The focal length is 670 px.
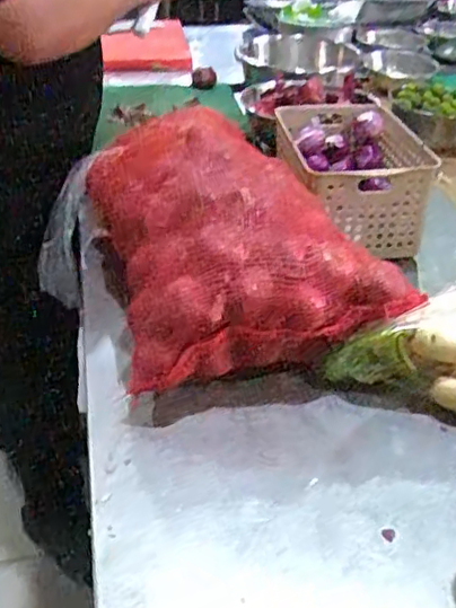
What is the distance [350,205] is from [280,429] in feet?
1.147

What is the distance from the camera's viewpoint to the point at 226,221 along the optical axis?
687 mm

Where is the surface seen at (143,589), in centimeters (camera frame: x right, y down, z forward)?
(-6.4, 21.6, 52.7)

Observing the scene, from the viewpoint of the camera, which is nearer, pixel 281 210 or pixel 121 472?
pixel 121 472

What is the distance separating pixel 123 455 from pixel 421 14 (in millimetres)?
1980

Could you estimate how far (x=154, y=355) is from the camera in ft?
2.156

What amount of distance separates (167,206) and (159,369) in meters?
0.201

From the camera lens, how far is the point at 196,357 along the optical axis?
2.201 feet

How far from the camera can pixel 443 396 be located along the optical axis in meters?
0.685

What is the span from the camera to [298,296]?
67.5 cm

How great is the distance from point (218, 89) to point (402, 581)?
1.278m

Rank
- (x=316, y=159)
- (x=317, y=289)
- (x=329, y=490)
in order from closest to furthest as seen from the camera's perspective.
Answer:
(x=329, y=490)
(x=317, y=289)
(x=316, y=159)

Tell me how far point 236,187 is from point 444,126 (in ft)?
2.581

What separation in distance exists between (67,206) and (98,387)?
434 mm

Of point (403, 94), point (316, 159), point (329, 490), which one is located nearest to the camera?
point (329, 490)

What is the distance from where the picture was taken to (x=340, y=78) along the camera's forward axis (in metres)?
1.427

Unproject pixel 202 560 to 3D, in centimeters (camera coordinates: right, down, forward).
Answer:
(-2.0, 20.2, 55.0)

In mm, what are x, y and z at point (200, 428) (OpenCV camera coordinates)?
(-27, 121, 673)

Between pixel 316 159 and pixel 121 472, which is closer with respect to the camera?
pixel 121 472

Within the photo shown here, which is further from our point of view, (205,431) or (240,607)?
(205,431)

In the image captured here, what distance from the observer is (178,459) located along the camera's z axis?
64.1 cm

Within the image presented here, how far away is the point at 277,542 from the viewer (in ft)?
1.846

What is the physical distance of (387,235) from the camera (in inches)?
36.50
